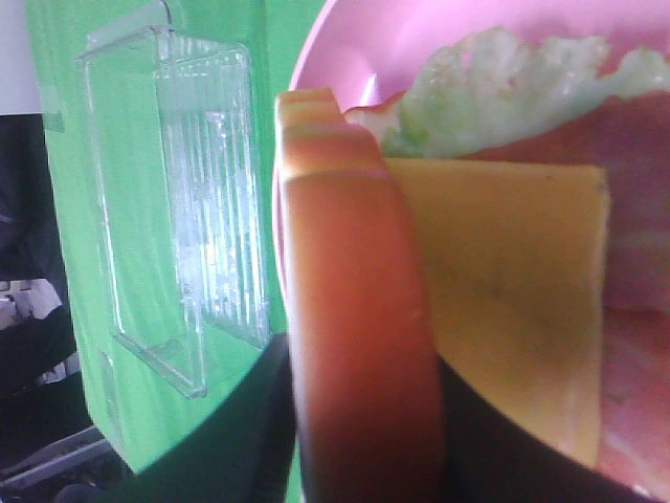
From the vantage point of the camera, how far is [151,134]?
1.227 ft

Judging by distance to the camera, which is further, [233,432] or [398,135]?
[398,135]

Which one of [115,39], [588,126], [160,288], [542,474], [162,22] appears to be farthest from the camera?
[160,288]

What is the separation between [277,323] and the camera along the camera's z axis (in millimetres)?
287

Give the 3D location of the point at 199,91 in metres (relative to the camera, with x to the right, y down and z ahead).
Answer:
(-0.080, -0.083, 0.311)

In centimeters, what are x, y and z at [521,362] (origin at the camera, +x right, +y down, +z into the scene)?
(4.6, 3.2, 13.1)

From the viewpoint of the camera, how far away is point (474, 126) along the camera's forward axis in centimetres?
14.6

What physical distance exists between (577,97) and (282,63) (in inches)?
6.21

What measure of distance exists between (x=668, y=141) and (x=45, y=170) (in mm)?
983

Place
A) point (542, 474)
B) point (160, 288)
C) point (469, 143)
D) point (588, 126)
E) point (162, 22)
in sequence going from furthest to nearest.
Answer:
point (160, 288) → point (162, 22) → point (469, 143) → point (588, 126) → point (542, 474)

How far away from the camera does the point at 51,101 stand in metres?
0.532

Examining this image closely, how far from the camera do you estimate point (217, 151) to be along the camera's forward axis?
308mm

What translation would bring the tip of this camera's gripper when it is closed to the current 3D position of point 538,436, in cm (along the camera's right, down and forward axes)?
(5.1, 2.0, 1.2)

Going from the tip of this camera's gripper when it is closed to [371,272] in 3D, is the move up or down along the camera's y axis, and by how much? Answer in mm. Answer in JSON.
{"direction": "up", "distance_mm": 26}

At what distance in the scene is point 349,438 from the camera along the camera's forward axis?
0.070m

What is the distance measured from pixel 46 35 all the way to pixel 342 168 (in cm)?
53.9

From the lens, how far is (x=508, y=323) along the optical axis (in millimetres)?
131

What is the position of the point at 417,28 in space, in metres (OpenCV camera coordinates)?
(0.027, -0.068, 0.175)

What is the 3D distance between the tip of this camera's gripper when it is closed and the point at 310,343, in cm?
5.0

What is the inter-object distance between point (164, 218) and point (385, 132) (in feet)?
0.841

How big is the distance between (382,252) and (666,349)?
0.251 feet

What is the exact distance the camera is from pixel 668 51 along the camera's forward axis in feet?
0.416

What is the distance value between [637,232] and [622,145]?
1.9cm

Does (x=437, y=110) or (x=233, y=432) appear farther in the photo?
(x=437, y=110)

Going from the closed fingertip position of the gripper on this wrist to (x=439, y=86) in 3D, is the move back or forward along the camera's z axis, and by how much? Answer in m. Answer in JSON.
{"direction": "forward", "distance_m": 0.033}

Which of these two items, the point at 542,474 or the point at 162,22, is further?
the point at 162,22

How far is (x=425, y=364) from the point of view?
2.93 inches
